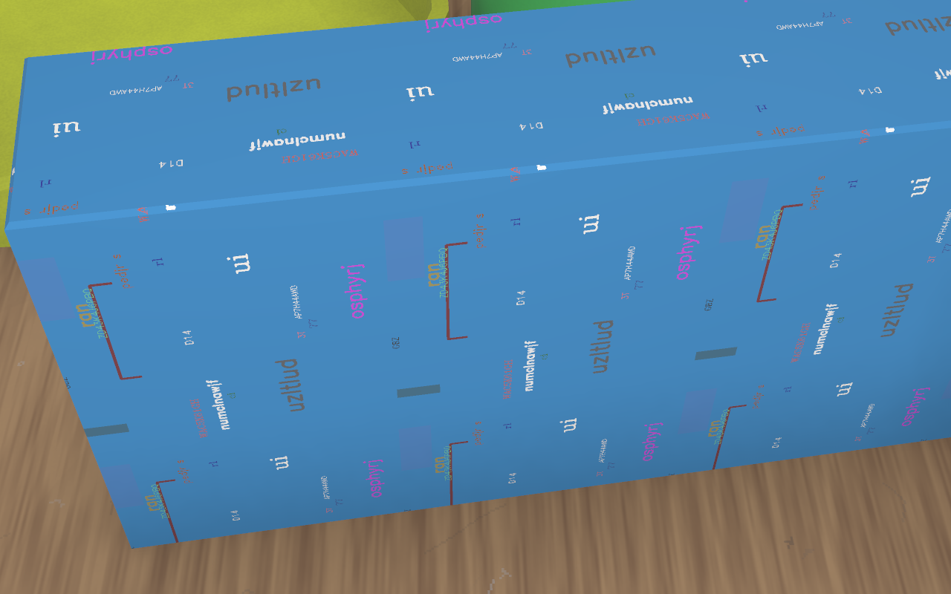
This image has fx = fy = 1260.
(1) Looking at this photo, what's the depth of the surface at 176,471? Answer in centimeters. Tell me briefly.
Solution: About 23.0cm from the camera.
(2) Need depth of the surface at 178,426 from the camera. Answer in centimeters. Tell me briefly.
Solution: About 22.1cm from the camera.
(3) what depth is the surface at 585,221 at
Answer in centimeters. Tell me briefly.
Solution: 19.8cm.
